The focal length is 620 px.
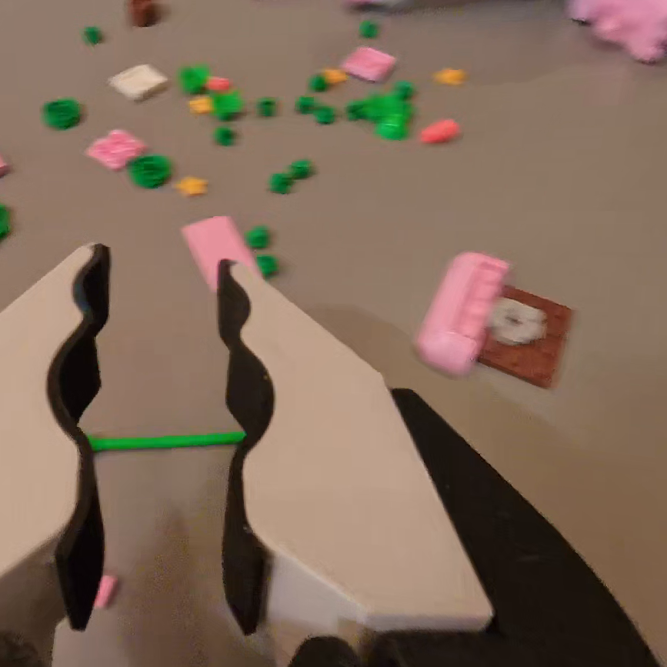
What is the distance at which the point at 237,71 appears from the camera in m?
0.28

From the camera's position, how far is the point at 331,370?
101 mm

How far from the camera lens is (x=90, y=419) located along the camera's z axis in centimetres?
17.9

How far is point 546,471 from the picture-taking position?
0.20 meters

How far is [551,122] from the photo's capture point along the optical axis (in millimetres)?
287

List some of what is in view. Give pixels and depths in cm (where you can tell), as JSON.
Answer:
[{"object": "thin green rod", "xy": [168, 441], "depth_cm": 17.7}, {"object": "brown plate", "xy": [545, 350], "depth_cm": 21.7}, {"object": "pink flat tile", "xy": [210, 244]}]

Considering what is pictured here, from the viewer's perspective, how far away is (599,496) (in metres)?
0.20

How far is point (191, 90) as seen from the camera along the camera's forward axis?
0.864ft
